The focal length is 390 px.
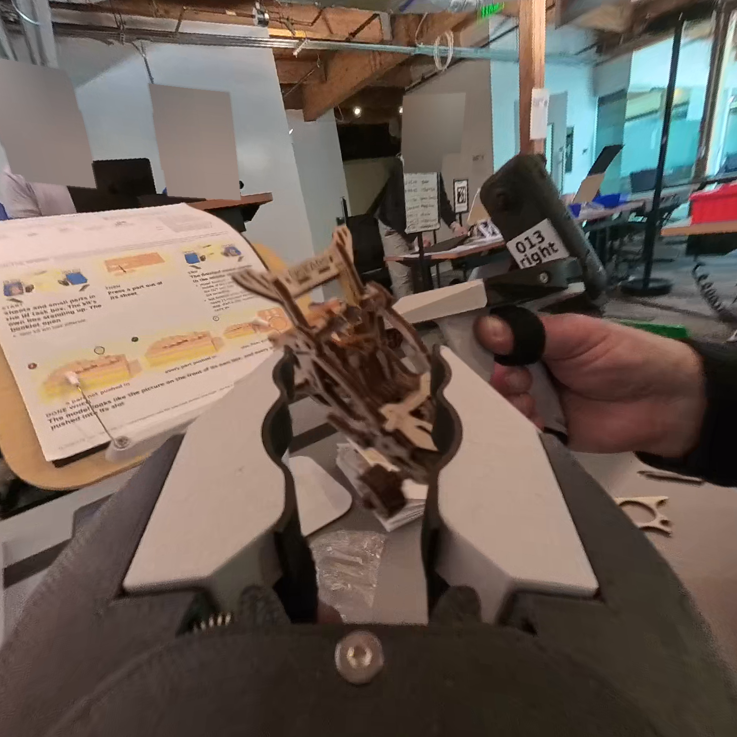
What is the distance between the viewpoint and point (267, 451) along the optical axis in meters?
0.086

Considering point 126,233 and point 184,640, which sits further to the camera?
point 126,233

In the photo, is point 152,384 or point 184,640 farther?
point 152,384

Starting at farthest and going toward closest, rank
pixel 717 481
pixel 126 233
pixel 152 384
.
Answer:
pixel 126 233
pixel 152 384
pixel 717 481

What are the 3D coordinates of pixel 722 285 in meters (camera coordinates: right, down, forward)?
(2.883, -0.661, 3.229)

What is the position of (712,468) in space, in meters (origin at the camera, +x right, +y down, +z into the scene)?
(0.212, 0.062, 0.238)

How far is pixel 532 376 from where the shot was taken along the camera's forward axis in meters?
0.244

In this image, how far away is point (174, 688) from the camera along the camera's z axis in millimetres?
44

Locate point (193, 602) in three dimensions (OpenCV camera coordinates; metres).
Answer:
(-0.027, 0.036, 0.057)

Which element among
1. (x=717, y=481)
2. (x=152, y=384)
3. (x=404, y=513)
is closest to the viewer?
(x=717, y=481)

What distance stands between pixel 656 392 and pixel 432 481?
0.220 metres

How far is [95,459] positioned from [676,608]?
39.3cm

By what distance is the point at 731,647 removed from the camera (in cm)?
26.3

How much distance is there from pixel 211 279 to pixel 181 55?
15.938 feet

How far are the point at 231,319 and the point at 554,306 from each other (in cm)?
34.0

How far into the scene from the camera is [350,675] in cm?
4.7

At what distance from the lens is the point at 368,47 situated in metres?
4.609

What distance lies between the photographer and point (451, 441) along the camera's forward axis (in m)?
0.092

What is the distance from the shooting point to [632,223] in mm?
4043

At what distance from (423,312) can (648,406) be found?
157 mm

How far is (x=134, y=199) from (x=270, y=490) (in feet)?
6.318

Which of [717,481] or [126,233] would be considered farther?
[126,233]

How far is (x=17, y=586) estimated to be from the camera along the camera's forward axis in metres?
0.425
